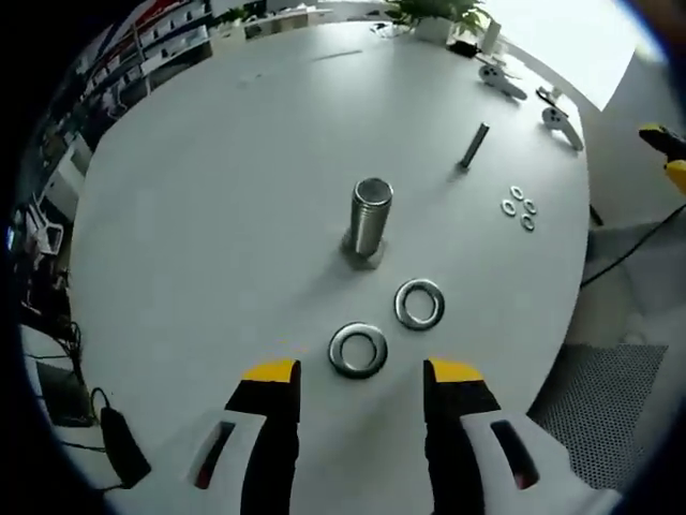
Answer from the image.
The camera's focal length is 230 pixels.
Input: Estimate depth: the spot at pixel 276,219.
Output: 16.7 centimetres or so.
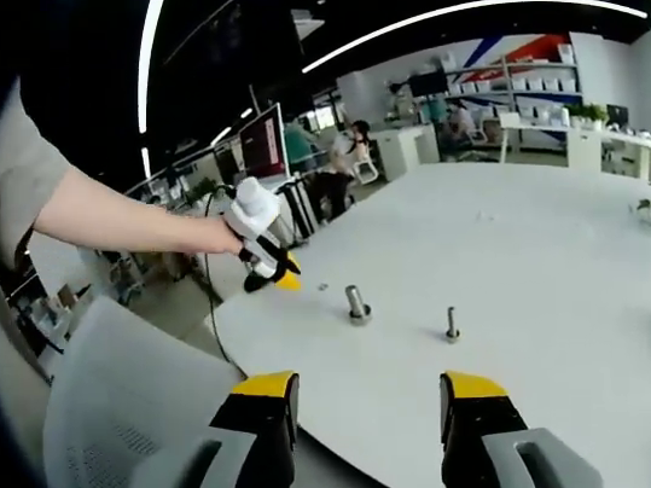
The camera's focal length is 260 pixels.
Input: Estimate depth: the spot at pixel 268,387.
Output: 8.9 centimetres or so.
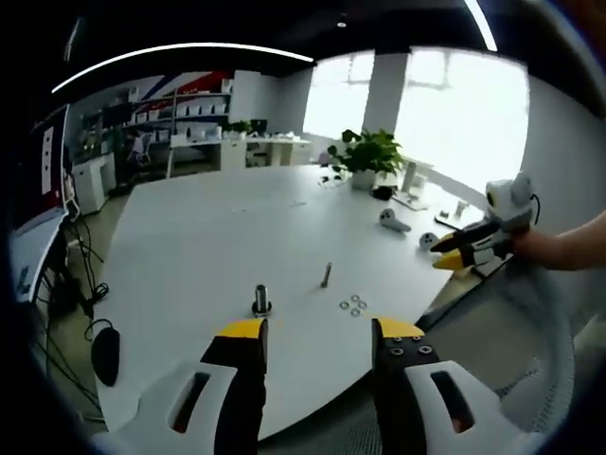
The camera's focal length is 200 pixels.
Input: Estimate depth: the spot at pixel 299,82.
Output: 391.1 centimetres or so.
